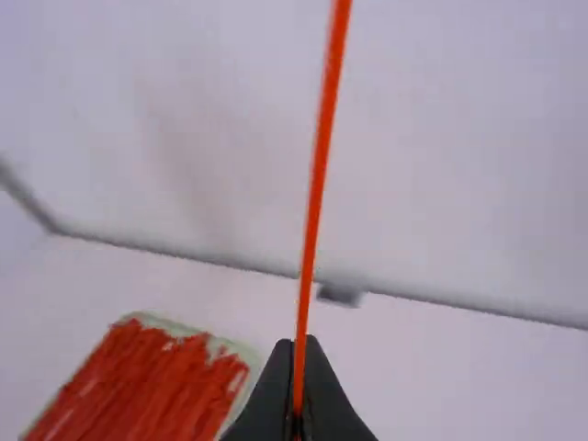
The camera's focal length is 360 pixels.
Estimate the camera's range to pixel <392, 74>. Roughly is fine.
About 322 millimetres.
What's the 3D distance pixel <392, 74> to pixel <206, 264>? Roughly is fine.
About 452 millimetres.
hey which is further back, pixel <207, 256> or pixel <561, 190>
Pixel <207, 256>.
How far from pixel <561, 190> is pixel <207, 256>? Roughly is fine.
About 536 millimetres.
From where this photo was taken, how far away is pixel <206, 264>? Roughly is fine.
About 641 millimetres.
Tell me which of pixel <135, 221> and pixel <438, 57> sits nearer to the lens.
Pixel <438, 57>.
